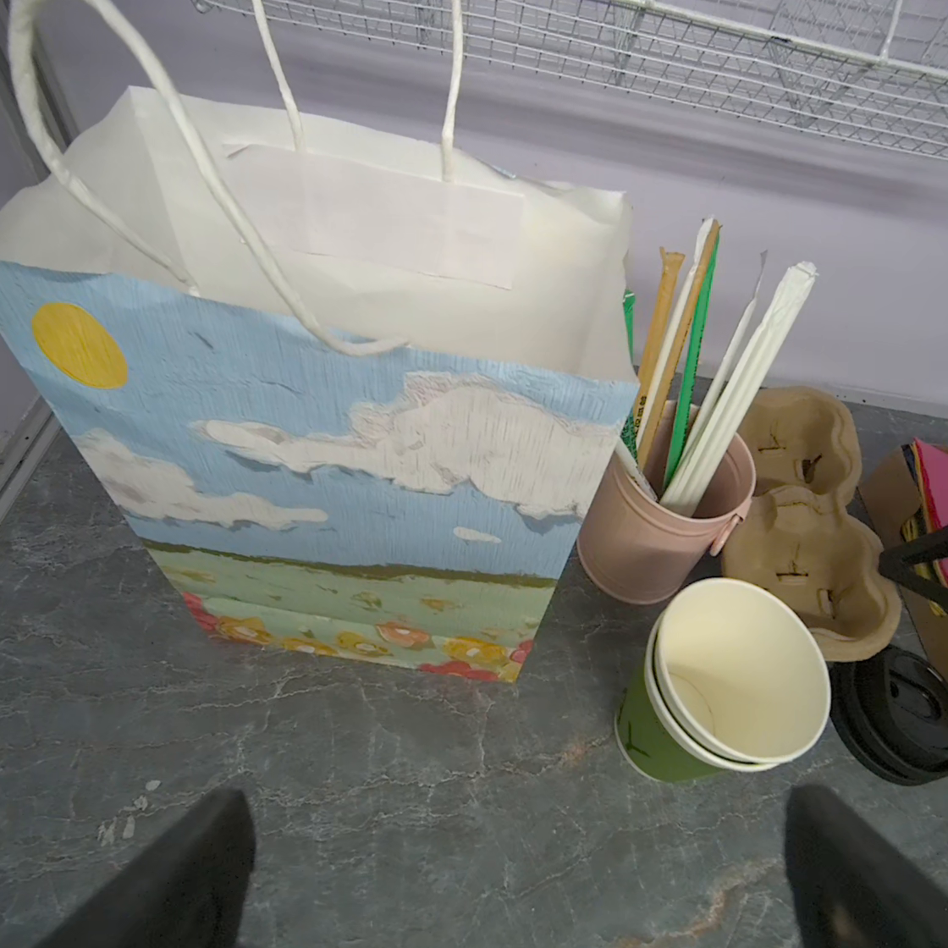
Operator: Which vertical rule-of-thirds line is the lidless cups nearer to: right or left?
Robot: right
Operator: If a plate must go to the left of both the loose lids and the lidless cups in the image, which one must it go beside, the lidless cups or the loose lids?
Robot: the lidless cups
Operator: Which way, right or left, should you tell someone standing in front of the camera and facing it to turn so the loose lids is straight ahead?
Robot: left
